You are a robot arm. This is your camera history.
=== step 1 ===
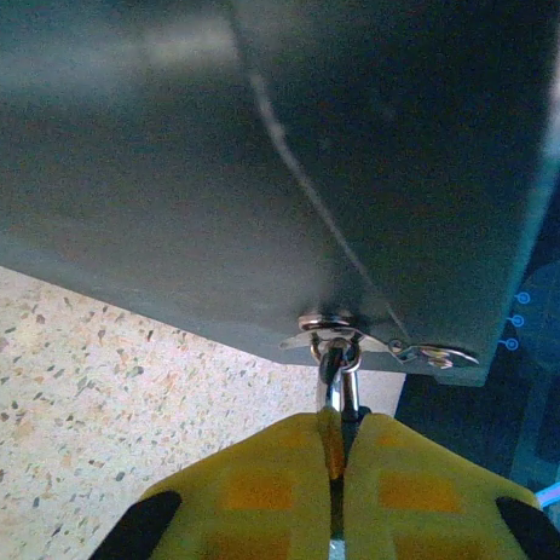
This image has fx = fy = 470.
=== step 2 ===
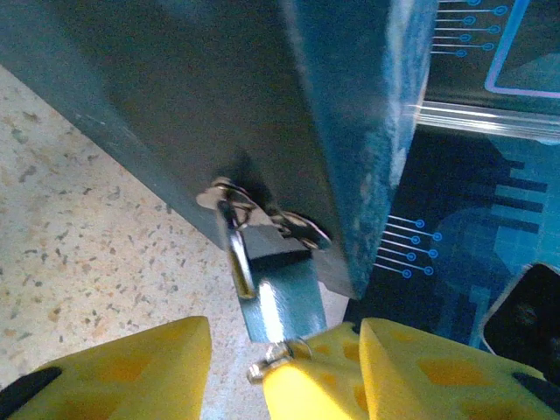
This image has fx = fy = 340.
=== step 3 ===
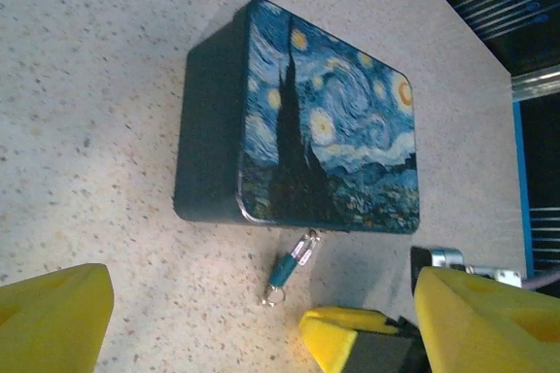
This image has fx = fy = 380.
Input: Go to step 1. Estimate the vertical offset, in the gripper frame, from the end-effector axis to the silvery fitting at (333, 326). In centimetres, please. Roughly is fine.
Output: up 2 centimeters
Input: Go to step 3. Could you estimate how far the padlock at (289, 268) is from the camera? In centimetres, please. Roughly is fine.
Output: 26 centimeters
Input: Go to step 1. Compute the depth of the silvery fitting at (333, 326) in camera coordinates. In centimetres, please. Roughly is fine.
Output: 10 centimeters
